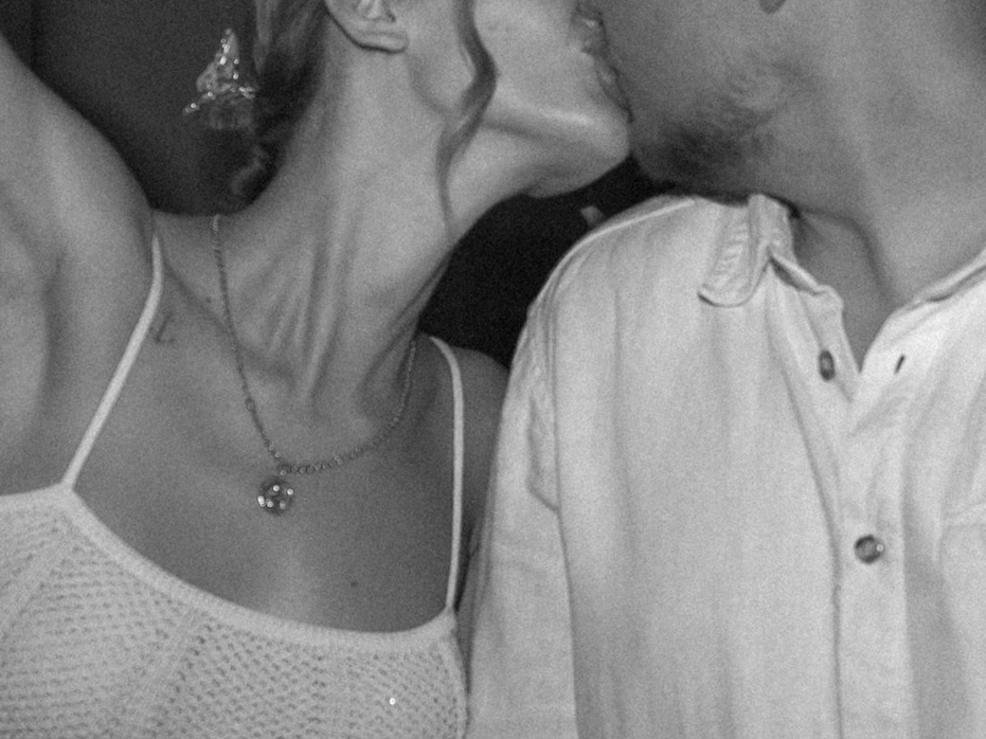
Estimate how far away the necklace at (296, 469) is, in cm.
160.0
